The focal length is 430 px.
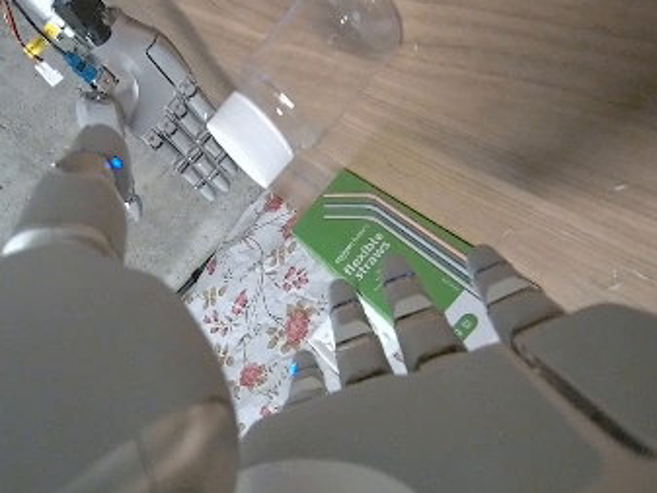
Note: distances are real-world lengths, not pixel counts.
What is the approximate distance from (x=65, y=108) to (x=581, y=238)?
2.684ft

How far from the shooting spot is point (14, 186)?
73.5 centimetres

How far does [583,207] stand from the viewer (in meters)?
0.199

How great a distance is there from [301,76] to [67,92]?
0.739 meters

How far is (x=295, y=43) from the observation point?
0.591 ft

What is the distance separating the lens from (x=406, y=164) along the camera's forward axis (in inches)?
12.03

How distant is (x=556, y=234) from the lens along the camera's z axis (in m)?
0.233

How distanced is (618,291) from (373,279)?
6.19 inches

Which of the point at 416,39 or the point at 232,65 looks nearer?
the point at 416,39

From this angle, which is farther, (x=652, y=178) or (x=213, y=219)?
(x=213, y=219)

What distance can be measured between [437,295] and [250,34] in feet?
0.741

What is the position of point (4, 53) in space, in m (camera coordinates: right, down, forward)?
(-0.521, -0.286, 0.650)

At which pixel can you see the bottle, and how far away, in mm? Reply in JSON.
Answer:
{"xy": [291, 73], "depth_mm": 178}

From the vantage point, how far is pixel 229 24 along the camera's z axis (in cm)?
35.6

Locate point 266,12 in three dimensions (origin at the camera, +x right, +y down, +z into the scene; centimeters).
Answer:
(-4.2, -13.8, 28.6)

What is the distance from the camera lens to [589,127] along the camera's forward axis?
6.42 inches

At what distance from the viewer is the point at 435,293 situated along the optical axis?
0.320 meters

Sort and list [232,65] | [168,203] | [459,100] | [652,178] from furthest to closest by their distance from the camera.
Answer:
1. [168,203]
2. [232,65]
3. [459,100]
4. [652,178]
